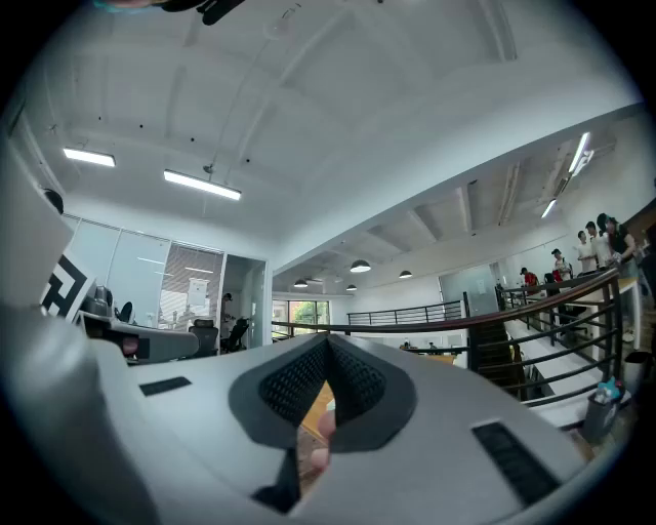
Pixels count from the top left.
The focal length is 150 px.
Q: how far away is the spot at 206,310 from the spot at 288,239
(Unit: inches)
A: 86.5in
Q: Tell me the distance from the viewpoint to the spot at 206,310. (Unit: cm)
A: 235.8cm
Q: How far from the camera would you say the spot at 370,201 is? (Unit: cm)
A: 178.0cm
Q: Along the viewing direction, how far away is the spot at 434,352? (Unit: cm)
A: 102.5cm
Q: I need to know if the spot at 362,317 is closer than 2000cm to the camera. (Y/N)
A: Y
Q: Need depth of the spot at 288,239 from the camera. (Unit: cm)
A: 334.6cm
